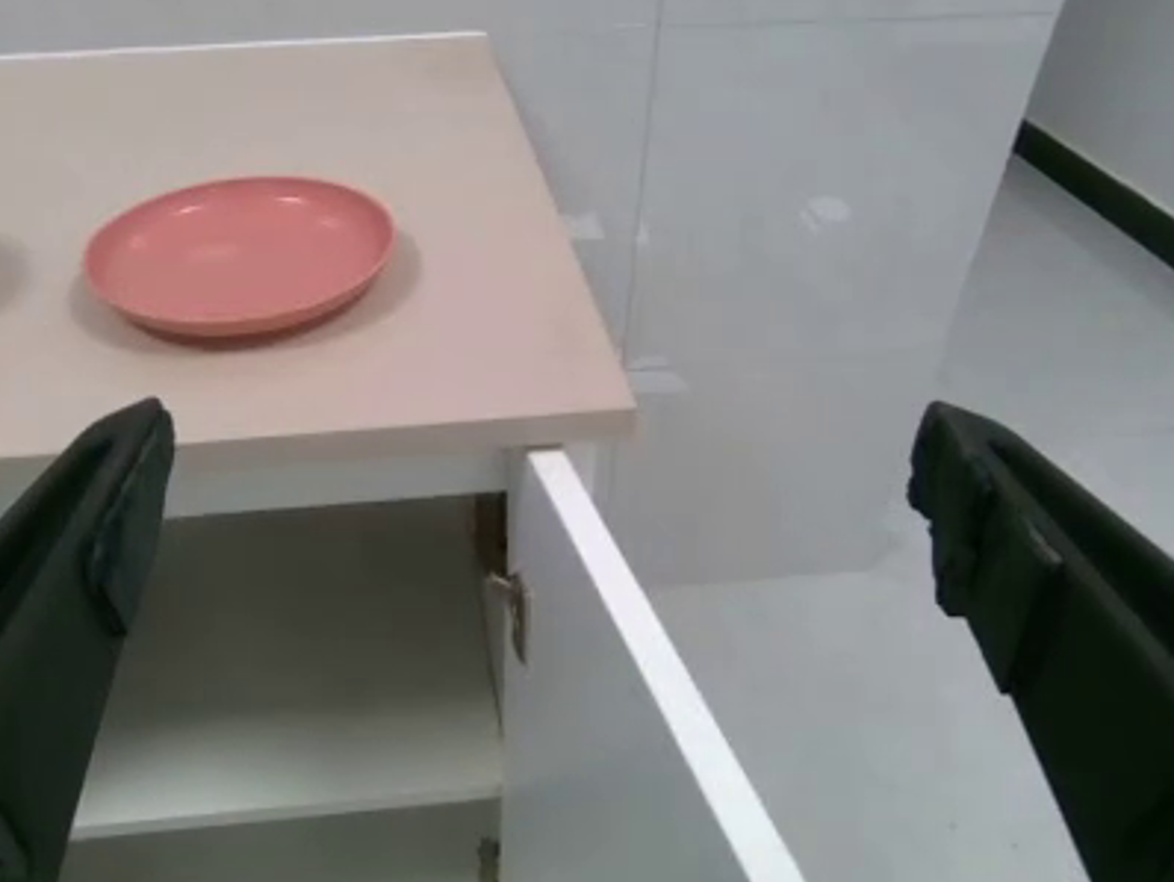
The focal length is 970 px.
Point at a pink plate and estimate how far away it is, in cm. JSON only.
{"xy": [240, 258], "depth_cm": 54.9}
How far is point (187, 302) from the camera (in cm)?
51.1
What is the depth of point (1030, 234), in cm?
188.5
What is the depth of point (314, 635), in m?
0.78
